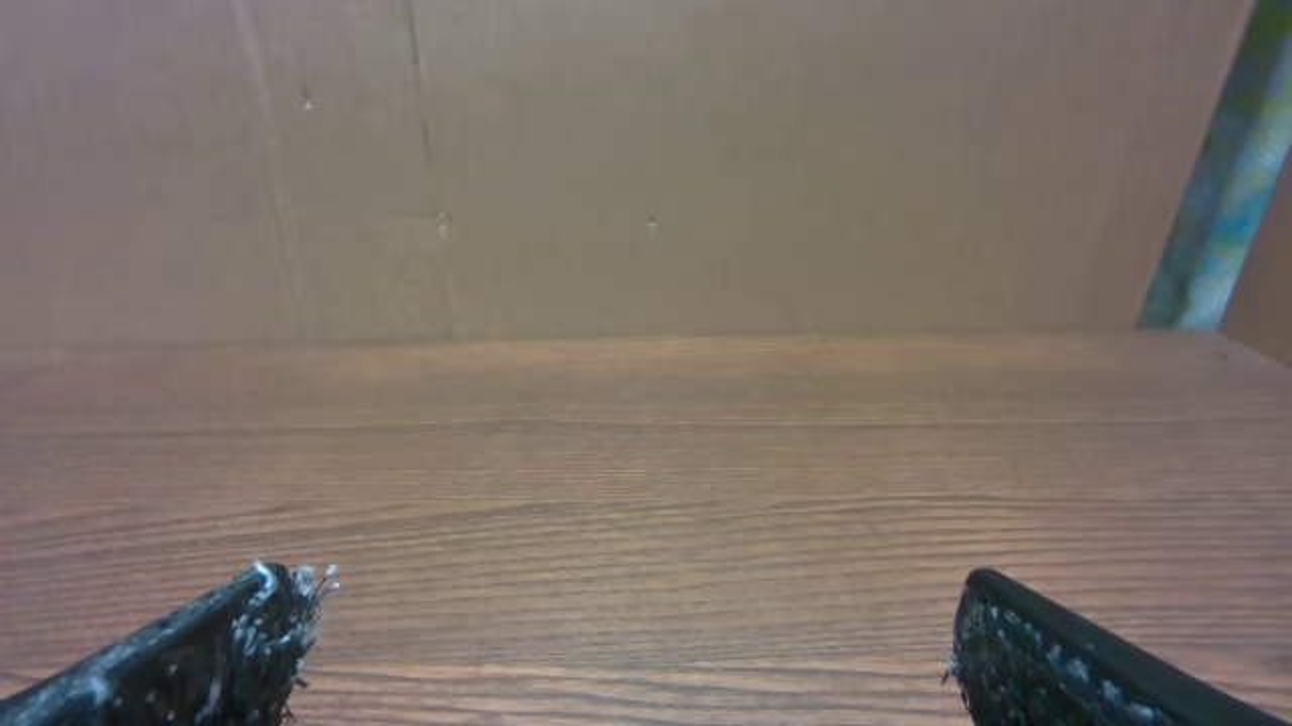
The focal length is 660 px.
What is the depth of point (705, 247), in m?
0.602
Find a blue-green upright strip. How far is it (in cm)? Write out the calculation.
Pixel: (1216, 192)
Edge pixels: (1199, 157), (1274, 185)
Apparent size = √((1274 − 1199)² + (185 − 157)²) = 80 px
Actual size ≈ 6.9 cm
Distance from the camera = focal length × actual size ÷ apparent size = 660 × 6.9 ÷ 80 = 56.9 cm
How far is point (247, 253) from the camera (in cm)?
61.0
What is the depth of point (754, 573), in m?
0.350
